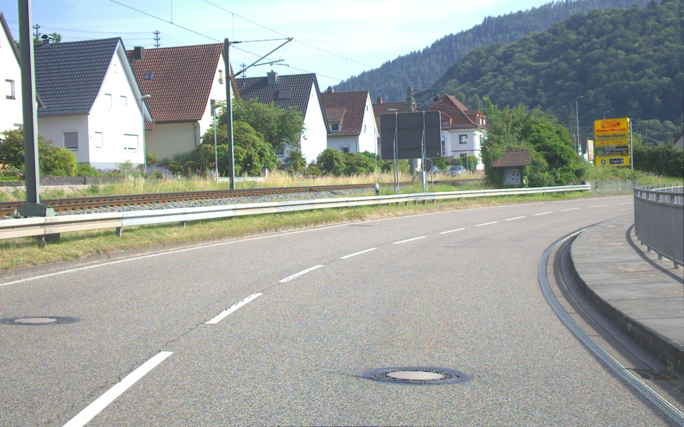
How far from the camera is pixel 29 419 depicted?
7660mm

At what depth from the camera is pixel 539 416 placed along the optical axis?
26.7ft

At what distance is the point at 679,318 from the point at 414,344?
286cm

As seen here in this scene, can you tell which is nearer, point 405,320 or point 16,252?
point 405,320

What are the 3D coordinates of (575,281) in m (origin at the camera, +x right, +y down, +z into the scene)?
(3.74, 1.15, 19.34)

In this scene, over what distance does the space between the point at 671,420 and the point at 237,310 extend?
23.2 ft

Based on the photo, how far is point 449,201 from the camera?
5664 cm

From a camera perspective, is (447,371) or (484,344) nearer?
(447,371)

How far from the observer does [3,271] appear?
18054mm

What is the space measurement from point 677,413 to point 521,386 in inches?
54.5

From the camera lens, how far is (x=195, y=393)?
28.6 feet

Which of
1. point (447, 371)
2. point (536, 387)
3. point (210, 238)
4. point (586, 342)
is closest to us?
point (536, 387)

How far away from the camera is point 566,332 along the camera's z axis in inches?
507

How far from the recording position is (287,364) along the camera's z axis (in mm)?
10177

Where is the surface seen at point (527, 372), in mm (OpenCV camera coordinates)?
(1532, 1327, 9962)

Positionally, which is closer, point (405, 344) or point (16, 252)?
point (405, 344)

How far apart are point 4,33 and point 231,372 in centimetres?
6438

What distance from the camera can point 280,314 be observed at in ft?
46.0

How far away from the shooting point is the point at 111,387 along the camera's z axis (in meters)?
8.75

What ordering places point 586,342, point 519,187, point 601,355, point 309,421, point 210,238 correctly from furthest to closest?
point 519,187 → point 210,238 → point 586,342 → point 601,355 → point 309,421

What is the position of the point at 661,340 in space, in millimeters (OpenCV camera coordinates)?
(2932, 1193, 11129)

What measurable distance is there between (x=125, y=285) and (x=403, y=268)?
248 inches

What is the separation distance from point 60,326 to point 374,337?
322cm
